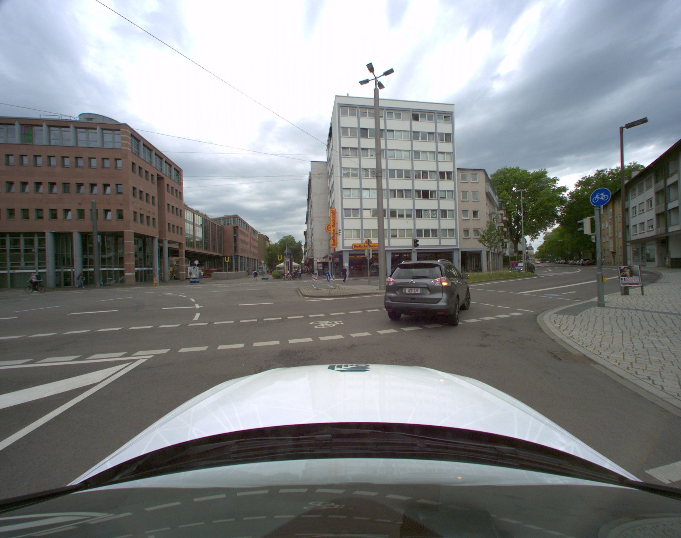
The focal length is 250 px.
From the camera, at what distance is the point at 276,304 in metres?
11.3

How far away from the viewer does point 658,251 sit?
3249 cm

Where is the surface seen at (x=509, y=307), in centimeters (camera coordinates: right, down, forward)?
(587, 142, 913)

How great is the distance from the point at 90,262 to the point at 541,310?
50.1 metres

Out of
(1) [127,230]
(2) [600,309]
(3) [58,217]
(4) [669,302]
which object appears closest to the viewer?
(2) [600,309]

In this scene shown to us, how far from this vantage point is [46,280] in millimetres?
25609

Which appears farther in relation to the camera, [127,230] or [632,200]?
[632,200]

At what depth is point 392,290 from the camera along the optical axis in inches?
254

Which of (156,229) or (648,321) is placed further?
(156,229)

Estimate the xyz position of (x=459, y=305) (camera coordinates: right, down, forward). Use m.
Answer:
(3.31, 1.09, 7.34)

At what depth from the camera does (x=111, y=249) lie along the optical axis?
111 feet

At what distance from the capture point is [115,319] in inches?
320

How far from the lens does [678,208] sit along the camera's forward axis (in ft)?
96.5

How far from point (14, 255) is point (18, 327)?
3785cm

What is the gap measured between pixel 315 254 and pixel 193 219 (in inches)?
1475

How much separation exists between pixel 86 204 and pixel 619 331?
152 ft

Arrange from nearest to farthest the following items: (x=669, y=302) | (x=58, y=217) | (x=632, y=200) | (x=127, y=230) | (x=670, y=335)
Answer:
(x=670, y=335) → (x=669, y=302) → (x=127, y=230) → (x=58, y=217) → (x=632, y=200)

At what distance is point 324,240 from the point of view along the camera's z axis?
4880 centimetres

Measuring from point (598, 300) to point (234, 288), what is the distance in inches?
922

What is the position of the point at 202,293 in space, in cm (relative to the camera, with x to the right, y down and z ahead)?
(-1009, 180, 1802)

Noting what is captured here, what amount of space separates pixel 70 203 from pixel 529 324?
151ft

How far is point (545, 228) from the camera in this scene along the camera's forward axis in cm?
7504

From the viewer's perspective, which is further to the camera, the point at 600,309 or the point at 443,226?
the point at 443,226
